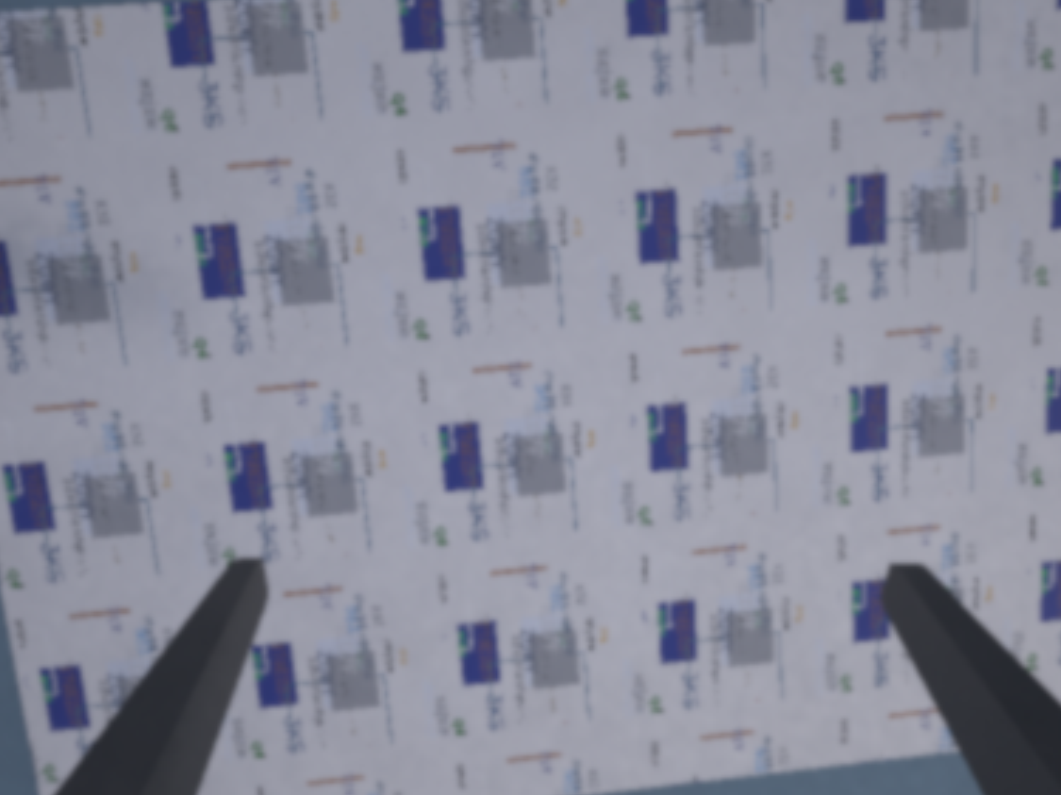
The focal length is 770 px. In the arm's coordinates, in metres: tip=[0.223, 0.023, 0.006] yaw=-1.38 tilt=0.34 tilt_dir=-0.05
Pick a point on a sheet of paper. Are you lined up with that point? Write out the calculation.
Sheet of paper: at (550, 360)
Spot straight below the gripper: (528, 469)
Error right in the image ≈ 0.005 m
Error up in the image ≈ 0.028 m
Image right, in the arm's axes = (cos(yaw), sin(yaw)) = (cos(-1.38), sin(-1.38)) = (0.190, -0.982)
Image up, in the arm's axes = (-sin(yaw), cos(yaw)) = (0.982, 0.190)
Move = error right × image right + error up × image up = 0.005 × (0.190, -0.982) + 0.028 × (0.982, 0.190) = (0.028, 0.000) m
New position = tip + move = (0.223, 0.023) + (0.028, 0.000) = (0.251, 0.023) m
Length of the move = √(0.028² + 0.000²) = 0.028 m
Lined up (within 0.02 m)? 0.028 ≥ 0.02, so no
